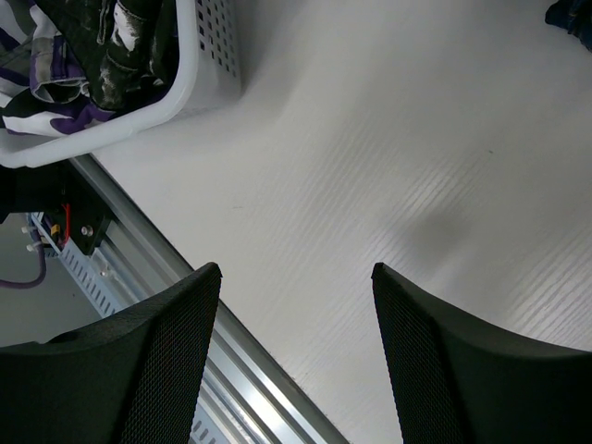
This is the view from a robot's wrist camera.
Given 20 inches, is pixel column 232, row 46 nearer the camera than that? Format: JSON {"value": true}
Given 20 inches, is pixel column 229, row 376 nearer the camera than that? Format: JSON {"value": true}
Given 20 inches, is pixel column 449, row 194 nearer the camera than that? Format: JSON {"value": true}
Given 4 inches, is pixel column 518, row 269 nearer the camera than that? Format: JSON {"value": false}
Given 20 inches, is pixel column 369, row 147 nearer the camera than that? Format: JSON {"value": true}
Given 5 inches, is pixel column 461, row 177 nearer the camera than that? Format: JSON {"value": false}
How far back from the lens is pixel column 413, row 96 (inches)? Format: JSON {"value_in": 10.2}
